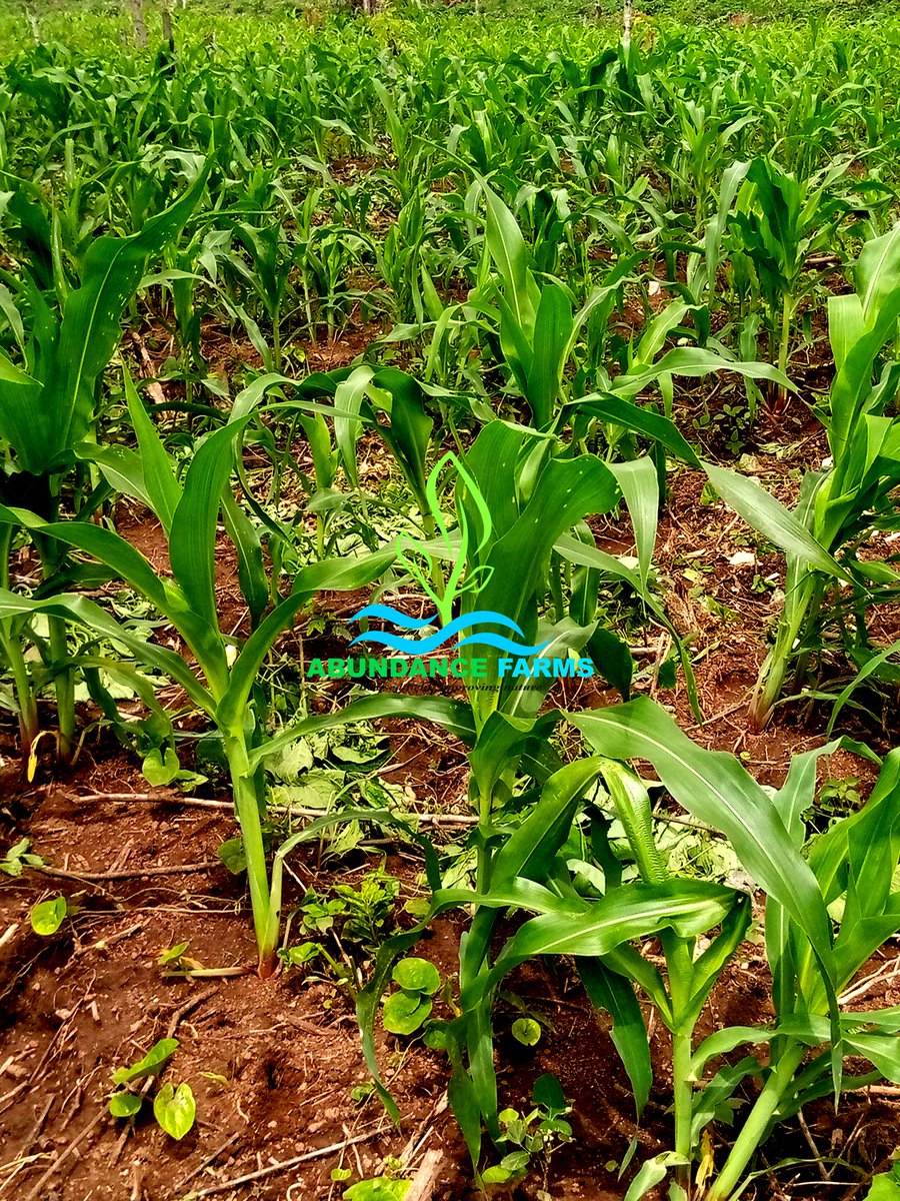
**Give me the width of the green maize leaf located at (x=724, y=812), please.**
About 5 centimeters across.

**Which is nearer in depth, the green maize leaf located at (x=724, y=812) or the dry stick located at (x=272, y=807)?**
Should be the green maize leaf.

